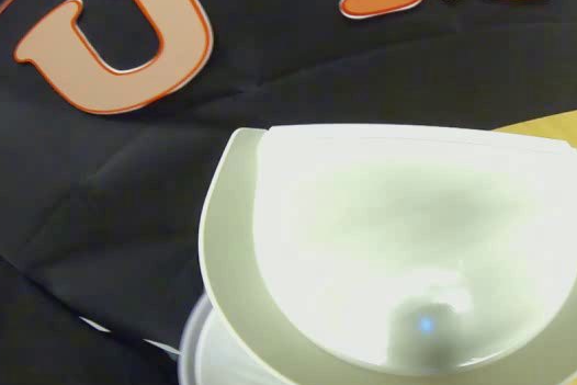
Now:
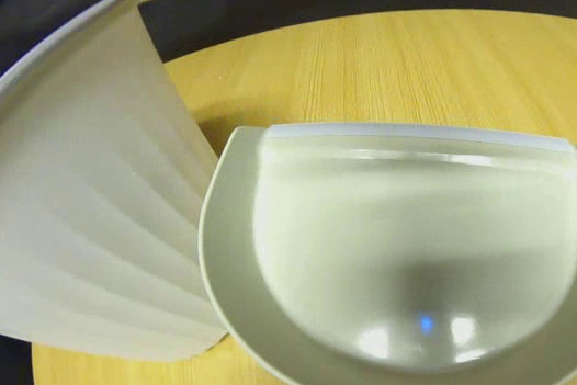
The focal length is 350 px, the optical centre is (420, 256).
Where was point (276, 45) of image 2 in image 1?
hidden
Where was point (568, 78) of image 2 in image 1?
hidden
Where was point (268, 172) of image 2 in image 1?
moved
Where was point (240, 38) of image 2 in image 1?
hidden
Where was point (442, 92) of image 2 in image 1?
hidden
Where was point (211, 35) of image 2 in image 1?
hidden
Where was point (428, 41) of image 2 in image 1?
hidden
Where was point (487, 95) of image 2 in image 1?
hidden
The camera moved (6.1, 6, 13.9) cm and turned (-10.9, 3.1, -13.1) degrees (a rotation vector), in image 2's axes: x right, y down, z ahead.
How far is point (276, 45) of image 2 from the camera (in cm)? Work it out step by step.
In image 1: hidden, so can't triangulate
Depth by eye: about 34.3 cm
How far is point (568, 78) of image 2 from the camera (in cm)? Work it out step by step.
In image 1: hidden, so can't triangulate
Depth by eye: about 32.1 cm
